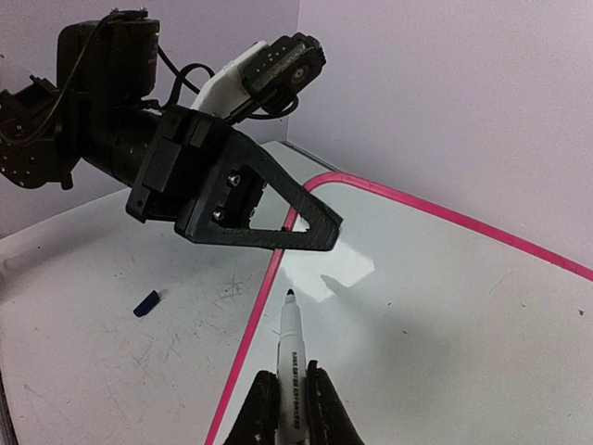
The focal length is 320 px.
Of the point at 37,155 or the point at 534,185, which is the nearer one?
the point at 37,155

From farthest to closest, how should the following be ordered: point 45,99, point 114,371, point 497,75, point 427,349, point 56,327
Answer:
point 497,75 → point 56,327 → point 114,371 → point 45,99 → point 427,349

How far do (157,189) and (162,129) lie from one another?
32 mm

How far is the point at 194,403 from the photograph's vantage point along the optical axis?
0.288m

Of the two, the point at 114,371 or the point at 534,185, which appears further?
the point at 534,185

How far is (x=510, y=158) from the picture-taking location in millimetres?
440

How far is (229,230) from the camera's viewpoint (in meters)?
0.171

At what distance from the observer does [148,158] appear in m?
0.153

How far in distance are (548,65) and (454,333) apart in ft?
1.515

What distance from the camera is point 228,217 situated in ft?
0.584

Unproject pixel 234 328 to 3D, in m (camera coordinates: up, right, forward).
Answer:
(-0.128, -0.067, 0.372)

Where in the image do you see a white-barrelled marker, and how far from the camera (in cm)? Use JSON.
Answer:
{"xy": [292, 348], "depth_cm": 10.1}

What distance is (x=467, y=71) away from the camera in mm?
443

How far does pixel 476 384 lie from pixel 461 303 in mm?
52

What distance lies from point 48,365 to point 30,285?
15.7 cm

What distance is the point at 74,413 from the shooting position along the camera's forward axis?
9.73 inches

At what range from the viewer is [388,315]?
0.542ft

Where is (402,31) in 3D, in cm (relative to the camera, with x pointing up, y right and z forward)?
(36.1, 21.3, 50.1)
